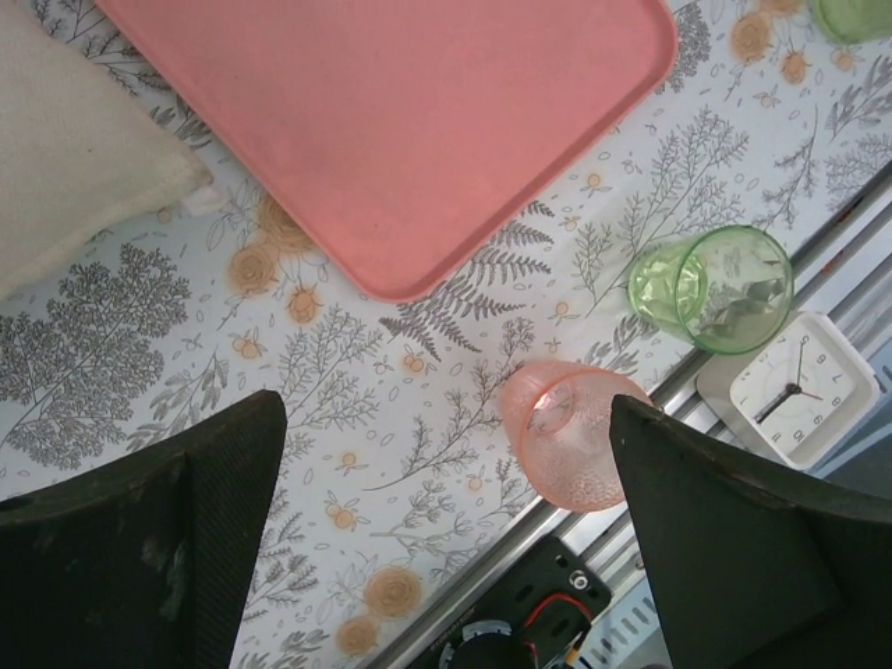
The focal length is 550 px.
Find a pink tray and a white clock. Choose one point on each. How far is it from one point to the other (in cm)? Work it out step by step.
Pink tray: at (400, 124), depth ≈ 34.5 cm
White clock: at (790, 397), depth ≈ 37.2 cm
Offset across the image ≈ 31.9 cm
Depth offset = 37.2 − 34.5 = 2.7 cm
Total distance = √(offset across the image² + depth offset²) = √(31.9² + 2.7²) = 32.0 cm
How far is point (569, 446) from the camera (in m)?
0.292
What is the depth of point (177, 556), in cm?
9.1
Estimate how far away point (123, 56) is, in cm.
32.5
